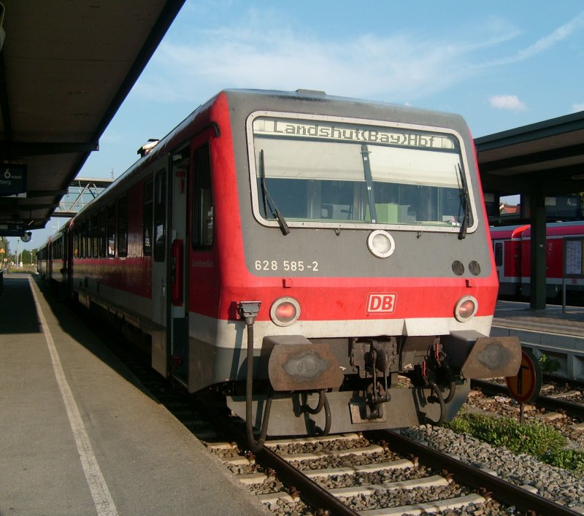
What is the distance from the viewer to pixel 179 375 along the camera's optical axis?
6285 millimetres

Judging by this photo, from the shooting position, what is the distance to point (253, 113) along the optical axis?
17.1ft

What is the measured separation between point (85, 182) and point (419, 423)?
133ft

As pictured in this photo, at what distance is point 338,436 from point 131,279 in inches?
154

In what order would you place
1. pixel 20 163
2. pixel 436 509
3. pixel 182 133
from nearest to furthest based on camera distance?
pixel 436 509 < pixel 182 133 < pixel 20 163

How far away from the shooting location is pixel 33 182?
2211cm

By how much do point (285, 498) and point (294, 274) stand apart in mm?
1645

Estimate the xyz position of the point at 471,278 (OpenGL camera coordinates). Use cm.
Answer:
(156, -18, -558)

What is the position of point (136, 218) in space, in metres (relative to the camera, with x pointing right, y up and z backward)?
(-1.98, 0.50, -8.21)

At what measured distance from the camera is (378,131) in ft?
18.4

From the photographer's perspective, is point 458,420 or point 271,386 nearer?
point 271,386

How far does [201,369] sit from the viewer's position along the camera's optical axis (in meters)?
5.36

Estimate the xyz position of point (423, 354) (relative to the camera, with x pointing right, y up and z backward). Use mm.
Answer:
(1137, -836, -5586)

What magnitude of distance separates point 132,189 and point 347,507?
5.70m

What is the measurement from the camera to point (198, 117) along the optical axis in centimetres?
567

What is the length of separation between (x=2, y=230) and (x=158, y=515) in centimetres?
3527

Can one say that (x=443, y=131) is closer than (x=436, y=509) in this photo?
No

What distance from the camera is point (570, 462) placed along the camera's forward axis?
18.3 feet

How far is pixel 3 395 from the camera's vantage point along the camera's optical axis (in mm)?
7660

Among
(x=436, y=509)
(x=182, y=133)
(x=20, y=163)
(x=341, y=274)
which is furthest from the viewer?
(x=20, y=163)

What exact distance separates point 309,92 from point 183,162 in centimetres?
138

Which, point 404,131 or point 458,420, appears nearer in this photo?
point 404,131

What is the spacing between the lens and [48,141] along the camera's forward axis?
14.8 m
